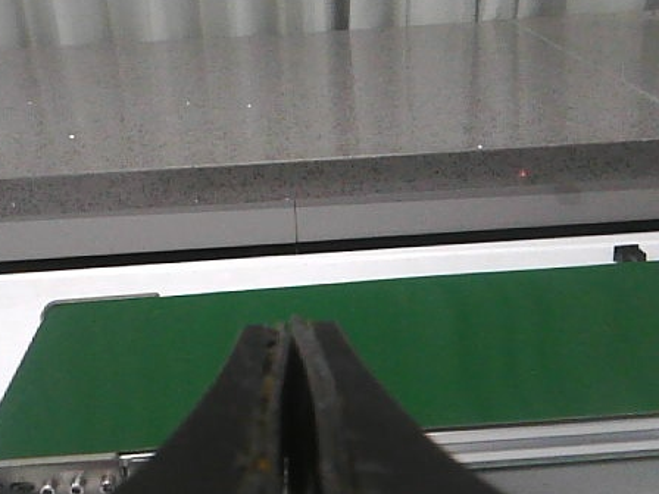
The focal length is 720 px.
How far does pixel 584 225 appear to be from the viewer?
0.708 meters

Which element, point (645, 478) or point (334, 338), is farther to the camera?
point (645, 478)

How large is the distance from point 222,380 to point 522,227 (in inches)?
25.25

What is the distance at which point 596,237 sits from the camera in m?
0.705

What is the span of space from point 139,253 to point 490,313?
0.365 meters

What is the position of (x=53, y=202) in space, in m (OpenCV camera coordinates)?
(-0.253, -0.041, 0.650)

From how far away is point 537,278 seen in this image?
1.633 feet

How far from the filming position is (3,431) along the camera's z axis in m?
0.378

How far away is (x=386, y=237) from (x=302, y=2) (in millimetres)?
686

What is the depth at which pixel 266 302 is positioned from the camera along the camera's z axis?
486 mm

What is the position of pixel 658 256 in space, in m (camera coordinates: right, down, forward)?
(0.290, 0.007, 0.663)

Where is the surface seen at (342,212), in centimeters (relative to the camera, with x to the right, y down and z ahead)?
(1.2, -3.3, 68.6)

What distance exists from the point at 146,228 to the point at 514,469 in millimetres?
395

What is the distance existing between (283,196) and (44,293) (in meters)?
0.233

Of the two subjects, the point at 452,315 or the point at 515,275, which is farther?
the point at 515,275

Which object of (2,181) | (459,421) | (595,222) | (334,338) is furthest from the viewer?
(595,222)

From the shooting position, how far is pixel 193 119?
0.775 m

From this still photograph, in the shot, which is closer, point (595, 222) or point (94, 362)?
point (94, 362)

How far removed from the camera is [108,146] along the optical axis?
0.703 m

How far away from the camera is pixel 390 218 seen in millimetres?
692

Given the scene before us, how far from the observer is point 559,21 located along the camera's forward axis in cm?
118.7

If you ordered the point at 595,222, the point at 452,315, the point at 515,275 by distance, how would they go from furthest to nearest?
the point at 595,222, the point at 515,275, the point at 452,315

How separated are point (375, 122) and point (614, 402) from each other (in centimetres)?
42.0
